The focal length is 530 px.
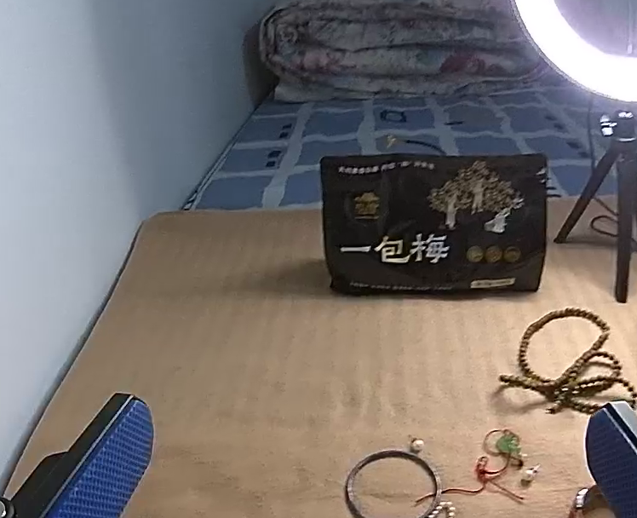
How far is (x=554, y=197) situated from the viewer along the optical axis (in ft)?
2.447

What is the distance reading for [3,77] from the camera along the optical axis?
413 mm

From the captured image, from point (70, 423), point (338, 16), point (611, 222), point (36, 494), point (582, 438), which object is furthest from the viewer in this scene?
point (338, 16)

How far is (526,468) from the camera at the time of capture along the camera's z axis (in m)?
0.355

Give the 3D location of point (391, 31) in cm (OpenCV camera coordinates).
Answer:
(16.6, -54.1, 115.6)

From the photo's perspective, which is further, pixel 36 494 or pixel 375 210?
pixel 375 210

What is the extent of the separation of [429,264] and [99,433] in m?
0.477

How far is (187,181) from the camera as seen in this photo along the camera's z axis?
0.884 meters

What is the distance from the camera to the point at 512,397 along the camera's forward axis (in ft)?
1.380

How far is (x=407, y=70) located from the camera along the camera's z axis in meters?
1.201

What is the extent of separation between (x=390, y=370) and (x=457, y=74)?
95.8 cm

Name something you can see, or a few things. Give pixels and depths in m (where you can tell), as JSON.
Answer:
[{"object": "tan plush blanket", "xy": [209, 398], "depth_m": 0.459}, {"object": "small green charm", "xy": [503, 457], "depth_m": 0.370}, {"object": "black tripod", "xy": [626, 203], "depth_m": 0.495}, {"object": "thin dark metal bangle", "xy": [393, 492]}]

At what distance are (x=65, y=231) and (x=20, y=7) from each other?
0.807ft

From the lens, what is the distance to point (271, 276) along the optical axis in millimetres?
613

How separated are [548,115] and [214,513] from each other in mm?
1055

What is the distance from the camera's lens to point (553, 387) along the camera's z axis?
1.354 ft

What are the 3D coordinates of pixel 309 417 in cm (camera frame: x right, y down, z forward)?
(-0.9, 13.4, 43.1)

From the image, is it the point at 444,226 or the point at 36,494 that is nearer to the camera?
the point at 36,494
